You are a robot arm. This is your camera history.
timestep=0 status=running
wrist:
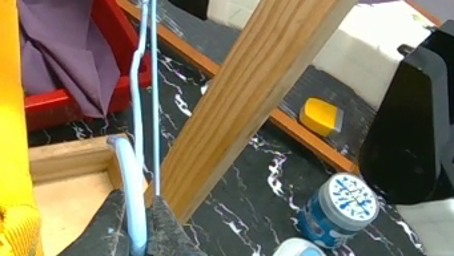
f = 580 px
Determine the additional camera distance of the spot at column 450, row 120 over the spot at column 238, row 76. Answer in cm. 10.8
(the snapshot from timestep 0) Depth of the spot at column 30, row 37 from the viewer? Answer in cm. 60.6
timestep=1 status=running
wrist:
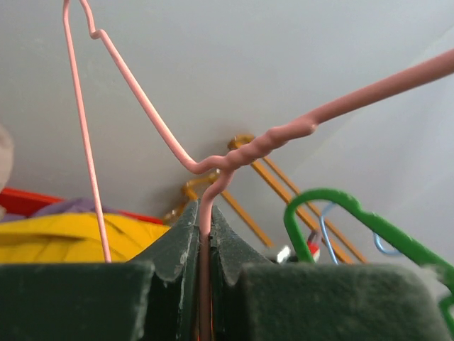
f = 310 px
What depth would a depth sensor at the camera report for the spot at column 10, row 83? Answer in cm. 39.1
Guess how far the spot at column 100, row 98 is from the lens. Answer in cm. 47.2
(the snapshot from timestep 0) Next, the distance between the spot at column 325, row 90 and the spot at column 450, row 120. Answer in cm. 36.9
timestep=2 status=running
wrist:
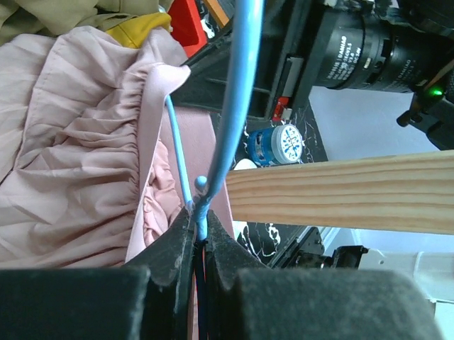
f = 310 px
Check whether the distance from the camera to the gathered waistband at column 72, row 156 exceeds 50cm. No
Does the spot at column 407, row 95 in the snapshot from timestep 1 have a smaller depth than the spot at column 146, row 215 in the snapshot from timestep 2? No
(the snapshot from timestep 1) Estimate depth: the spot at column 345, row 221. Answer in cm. 75.8
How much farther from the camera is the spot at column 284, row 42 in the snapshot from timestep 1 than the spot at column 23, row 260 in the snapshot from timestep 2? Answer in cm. 35.5
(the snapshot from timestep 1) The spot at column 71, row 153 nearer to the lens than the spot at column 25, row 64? No
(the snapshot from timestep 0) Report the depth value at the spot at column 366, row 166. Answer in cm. 49.1
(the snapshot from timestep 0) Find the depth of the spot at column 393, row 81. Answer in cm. 44.2
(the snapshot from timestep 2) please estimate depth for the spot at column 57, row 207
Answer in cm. 21.6
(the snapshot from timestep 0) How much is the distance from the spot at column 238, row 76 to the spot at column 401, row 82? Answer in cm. 13.0
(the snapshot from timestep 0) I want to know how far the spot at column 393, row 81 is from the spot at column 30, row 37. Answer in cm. 37.7
